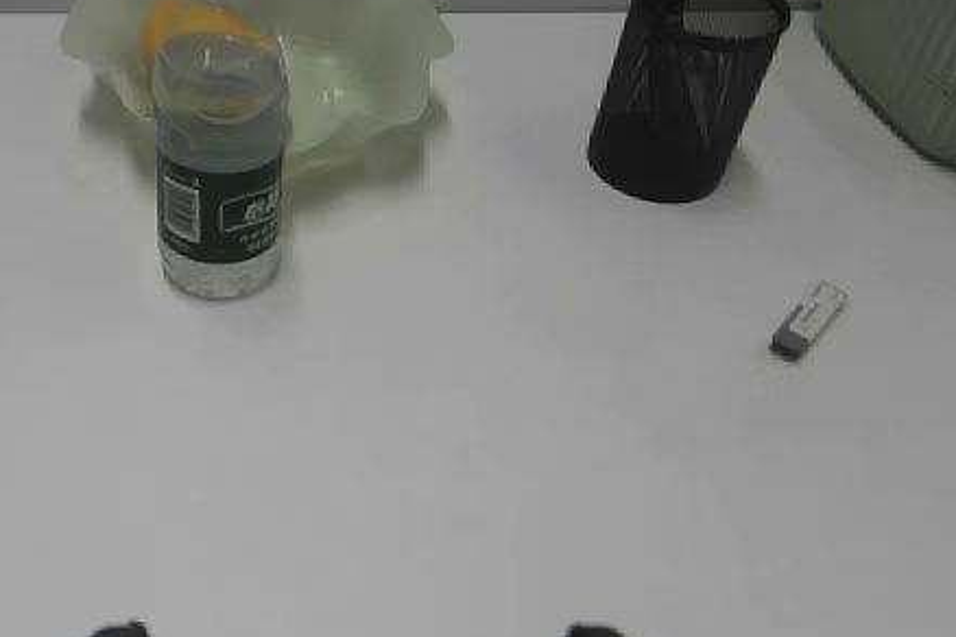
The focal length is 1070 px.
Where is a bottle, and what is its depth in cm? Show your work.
Position in the image: (221, 70)
Edge pixels: (156, 116), (287, 111)
Span in the image = sqrt((287 - 156)^2 + (116 - 111)^2) = 131 px
Actual span: about 5.7 cm
Distance from the camera = focal length * actual span / span in the image = 1070 * 5.7 / 131 = 46.6 cm
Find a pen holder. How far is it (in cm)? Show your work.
Position in the image: (706, 27)
Edge pixels: (614, 66), (754, 99)
Span in the image = sqrt((754 - 614)^2 + (99 - 66)^2) = 144 px
Actual span: about 7.4 cm
Distance from the camera = focal length * actual span / span in the image = 1070 * 7.4 / 144 = 55.0 cm
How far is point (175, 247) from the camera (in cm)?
50.2
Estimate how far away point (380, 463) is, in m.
0.46
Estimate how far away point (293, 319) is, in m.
0.52
